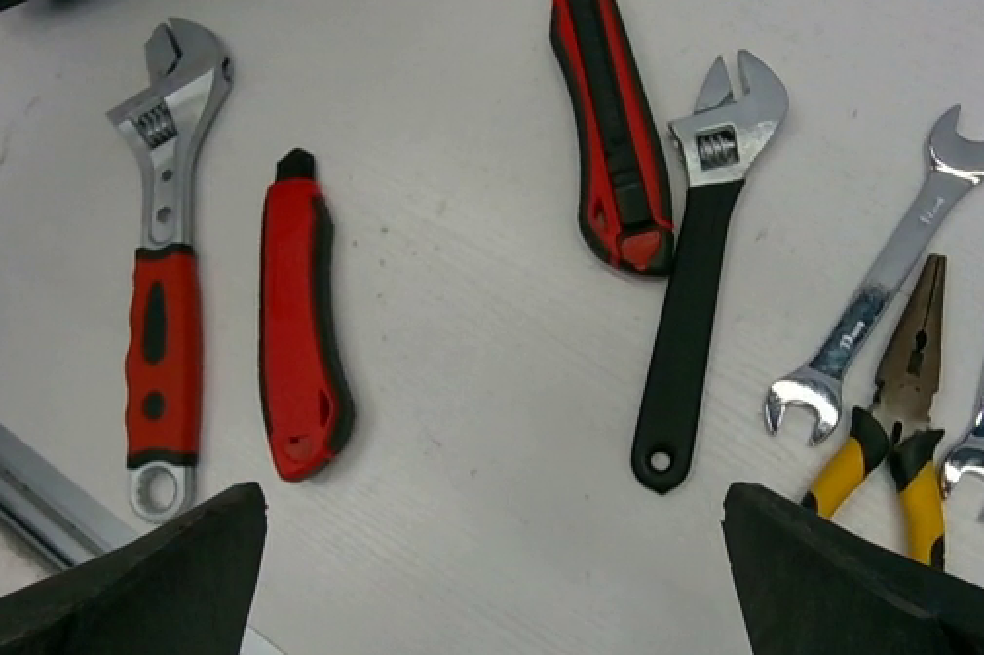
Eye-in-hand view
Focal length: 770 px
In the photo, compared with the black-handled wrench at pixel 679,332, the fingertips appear lower.
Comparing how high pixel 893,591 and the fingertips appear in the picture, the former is lower.
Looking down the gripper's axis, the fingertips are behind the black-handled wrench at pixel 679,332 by 0.146 metres.
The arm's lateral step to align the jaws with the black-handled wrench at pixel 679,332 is 0.077 metres to the right.
